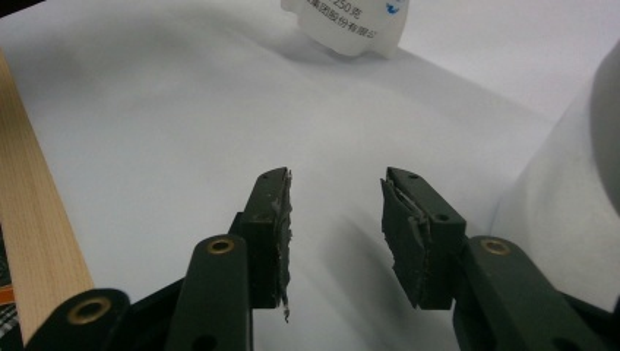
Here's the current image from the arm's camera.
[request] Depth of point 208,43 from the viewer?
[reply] 230 millimeters
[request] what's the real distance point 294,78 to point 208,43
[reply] 81 millimeters
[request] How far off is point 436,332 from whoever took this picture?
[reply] 107 millimeters
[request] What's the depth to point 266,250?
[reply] 76 millimeters
